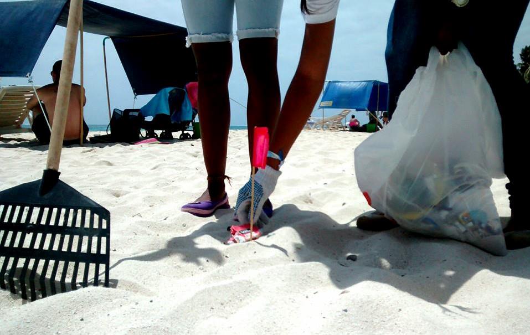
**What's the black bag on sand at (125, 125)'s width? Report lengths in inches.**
13 in

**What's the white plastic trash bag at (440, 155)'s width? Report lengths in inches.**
16 in

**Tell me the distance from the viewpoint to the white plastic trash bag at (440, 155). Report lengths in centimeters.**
151 cm

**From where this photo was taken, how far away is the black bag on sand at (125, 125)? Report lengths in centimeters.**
473 cm

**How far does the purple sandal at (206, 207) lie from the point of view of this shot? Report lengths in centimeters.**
185 cm

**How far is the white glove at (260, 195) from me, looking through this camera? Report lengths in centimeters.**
159 cm

